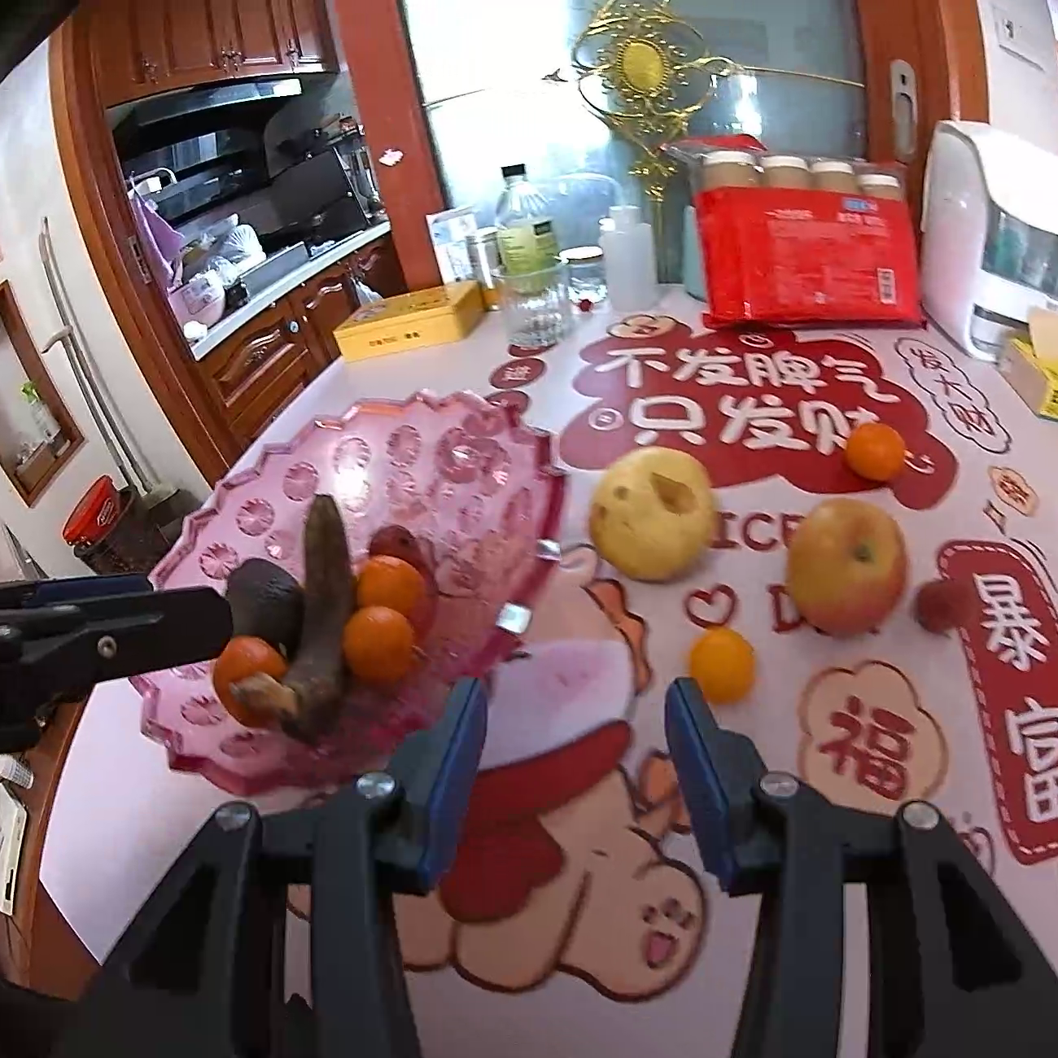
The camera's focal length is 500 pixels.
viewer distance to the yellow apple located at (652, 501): 9 inches.
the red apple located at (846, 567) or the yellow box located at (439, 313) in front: The red apple.
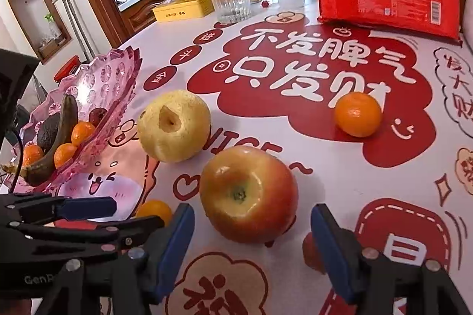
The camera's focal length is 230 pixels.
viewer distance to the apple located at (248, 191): 5 inches.
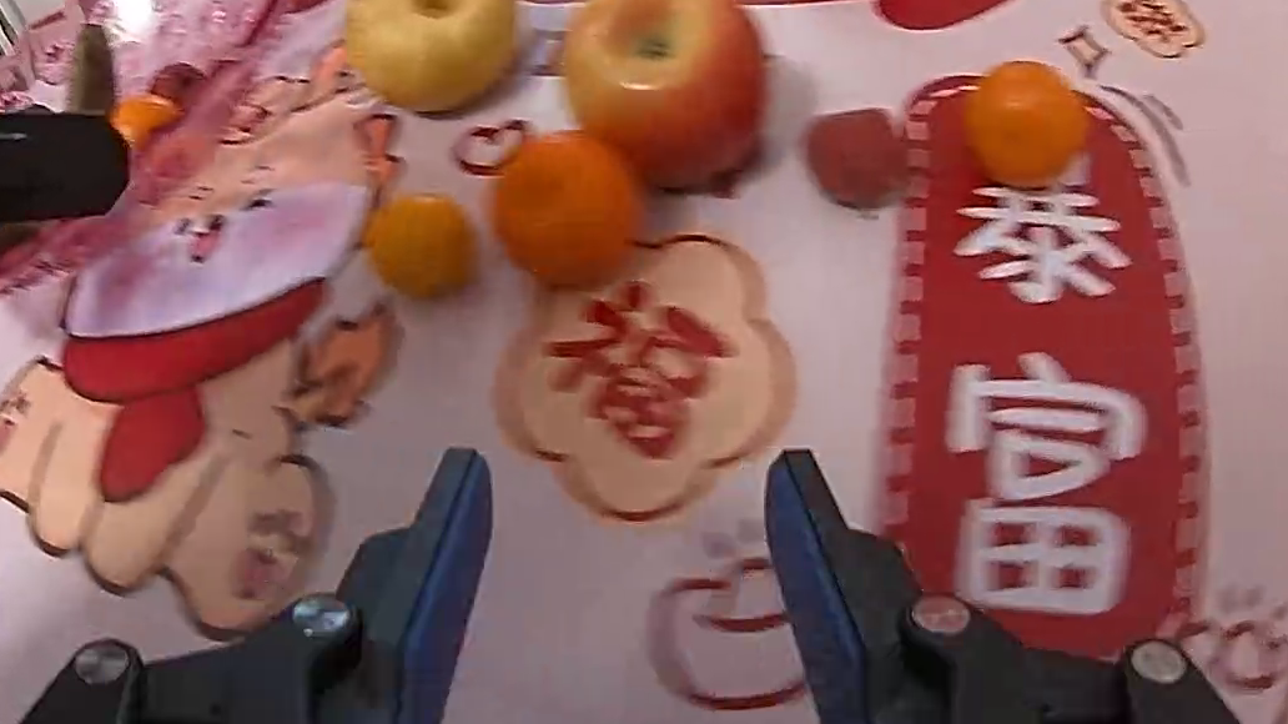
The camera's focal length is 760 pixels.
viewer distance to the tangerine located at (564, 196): 8 inches.
